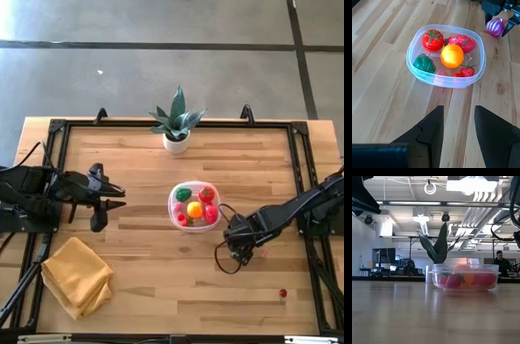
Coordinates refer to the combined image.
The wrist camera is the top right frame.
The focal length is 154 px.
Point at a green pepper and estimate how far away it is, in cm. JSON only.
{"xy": [424, 63], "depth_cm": 31.6}
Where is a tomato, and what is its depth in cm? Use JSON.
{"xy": [433, 40], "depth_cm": 35.2}
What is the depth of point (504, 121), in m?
0.079
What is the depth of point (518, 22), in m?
0.381
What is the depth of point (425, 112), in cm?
29.9
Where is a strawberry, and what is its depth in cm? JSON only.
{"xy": [467, 71], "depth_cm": 32.6}
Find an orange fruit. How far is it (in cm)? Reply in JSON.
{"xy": [452, 56], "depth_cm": 33.0}
